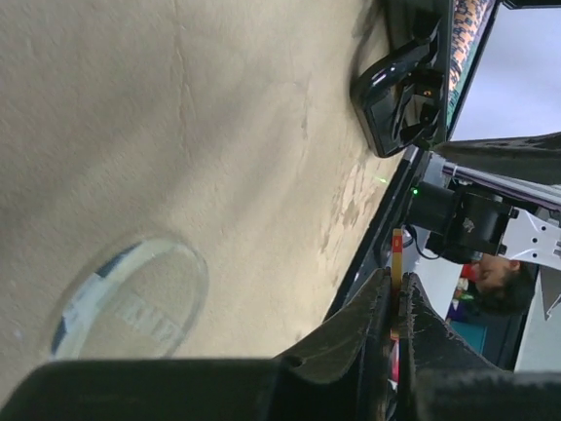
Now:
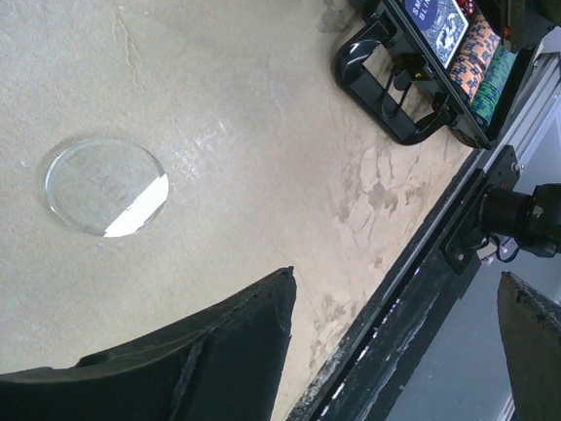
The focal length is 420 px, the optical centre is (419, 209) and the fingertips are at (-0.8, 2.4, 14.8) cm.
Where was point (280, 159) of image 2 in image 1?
[294, 202]
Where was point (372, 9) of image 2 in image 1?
[425, 28]
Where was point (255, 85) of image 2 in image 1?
[293, 117]
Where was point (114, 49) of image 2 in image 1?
[165, 99]
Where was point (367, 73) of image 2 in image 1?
[390, 94]
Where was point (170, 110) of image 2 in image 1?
[212, 177]
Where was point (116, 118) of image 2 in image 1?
[153, 211]
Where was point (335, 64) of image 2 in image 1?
[358, 80]
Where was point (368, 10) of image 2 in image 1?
[417, 23]
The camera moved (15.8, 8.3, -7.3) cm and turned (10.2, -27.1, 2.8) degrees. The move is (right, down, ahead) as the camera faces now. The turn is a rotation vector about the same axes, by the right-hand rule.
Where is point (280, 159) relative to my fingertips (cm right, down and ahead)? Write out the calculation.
Same point in image 1: (294, 202)
Lens distortion: small
Corrected for the turn = (294, 202) rotated by (-10.2, 27.1, -2.8) degrees = (499, 279)
Shift in x = 499 - 280 = 219 px
Pixels from centre = 499 - 419 = 80 px
Depth = (focal length · move right - pixels from centre · move ahead) / shift = (420 · 15.8 - 80 · (-7.3)) / 219 = (6636 - (-584)) / 219 = 7220 / 219 = 33.0 cm
Right of the camera = (x - centre x) · depth / focal length = (280 - 419) · 33.0 / 420 = -10.9 cm
Down from the camera = (y - centre y) · depth / focal length = (159 - 209) · 33.0 / 420 = -3.9 cm
From the fingertips = (right, down, depth) - fingertips = (-10.9, -3.9, 33.0) - (-0.8, 2.4, 14.8) = (-10.1, -6.3, 18.2) cm
Would closing now pinch that exact spot? no
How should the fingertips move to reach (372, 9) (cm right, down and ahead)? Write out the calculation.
Same point in image 1: (425, 28)
Lens distortion: small
Corrected for the turn = (425, 28) rotated by (-10.2, 27.1, -2.8) degrees = (626, 91)
Shift in x = 626 - 372 = 254 px
Pixels from centre = 626 - 419 = 207 px
Depth = (focal length · move right - pixels from centre · move ahead) / shift = (420 · 15.8 - 207 · (-7.3)) / 254 = (6636 - (-1511.1)) / 254 = 8147.1 / 254 = 32.1 cm
Right of the camera = (x - centre x) · depth / focal length = (372 - 419) · 32.1 / 420 = -3.6 cm
Down from the camera = (y - centre y) · depth / focal length = (9 - 209) · 32.1 / 420 = -15.3 cm
From the fingertips = (right, down, depth) - fingertips = (-3.6, -15.3, 32.1) - (-0.8, 2.4, 14.8) = (-2.8, -17.7, 17.3) cm
Would closing now pinch that exact spot? no
